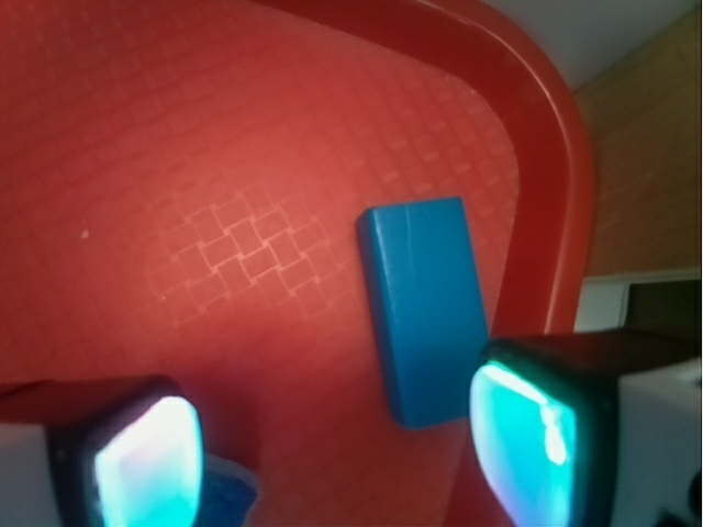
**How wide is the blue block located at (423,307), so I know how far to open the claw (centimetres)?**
Probably around 3.1 cm.

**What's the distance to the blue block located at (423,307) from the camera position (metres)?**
Somewhere near 0.098 m.

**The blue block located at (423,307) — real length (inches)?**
It measures roughly 2.3 in.

